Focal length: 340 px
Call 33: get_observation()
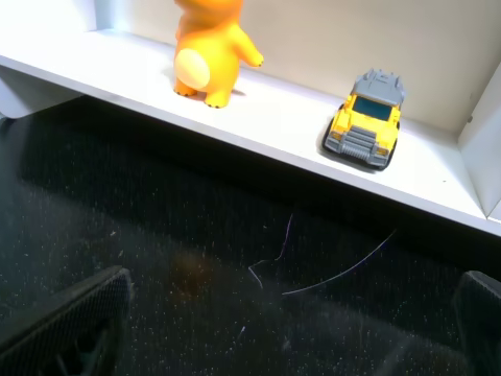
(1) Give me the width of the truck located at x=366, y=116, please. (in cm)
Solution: 5.3
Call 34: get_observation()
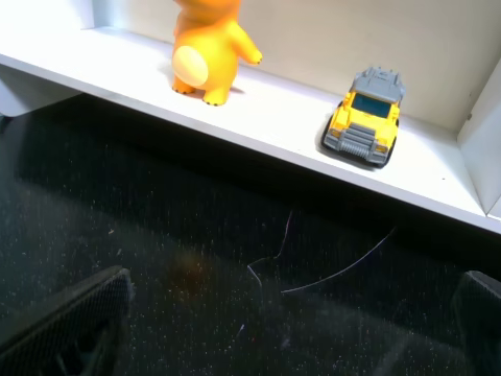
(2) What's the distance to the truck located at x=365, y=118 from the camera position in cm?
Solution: 29.2
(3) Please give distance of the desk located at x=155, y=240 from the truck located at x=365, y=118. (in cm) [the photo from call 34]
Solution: 21.6
